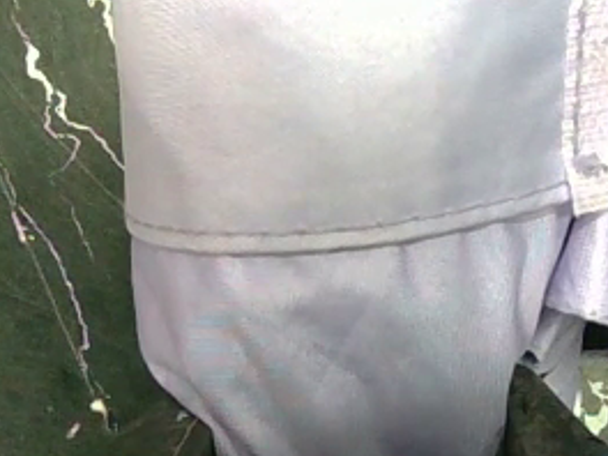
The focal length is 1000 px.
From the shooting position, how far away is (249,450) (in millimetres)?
106

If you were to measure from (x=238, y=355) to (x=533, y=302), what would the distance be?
33 millimetres

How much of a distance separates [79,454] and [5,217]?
3.9 centimetres

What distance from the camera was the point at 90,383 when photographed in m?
0.156

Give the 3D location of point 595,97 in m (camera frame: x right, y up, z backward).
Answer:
(0.031, 0.014, -0.105)

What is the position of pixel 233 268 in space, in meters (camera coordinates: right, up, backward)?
(-0.007, -0.004, -0.102)

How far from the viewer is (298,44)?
9.5 cm

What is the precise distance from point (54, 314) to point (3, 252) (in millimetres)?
12

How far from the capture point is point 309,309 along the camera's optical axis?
101mm

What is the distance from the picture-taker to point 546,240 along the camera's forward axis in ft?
0.353

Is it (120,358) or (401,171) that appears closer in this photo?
(401,171)

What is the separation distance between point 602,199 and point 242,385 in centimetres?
4.4

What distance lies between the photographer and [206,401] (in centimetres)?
10.7

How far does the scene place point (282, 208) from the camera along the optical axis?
0.099 m

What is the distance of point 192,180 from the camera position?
102 mm

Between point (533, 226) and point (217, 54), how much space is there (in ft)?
0.124

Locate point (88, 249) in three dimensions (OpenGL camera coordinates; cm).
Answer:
(-3.2, -0.3, -15.3)

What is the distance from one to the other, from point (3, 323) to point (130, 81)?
0.064m

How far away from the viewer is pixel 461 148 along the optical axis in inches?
3.91
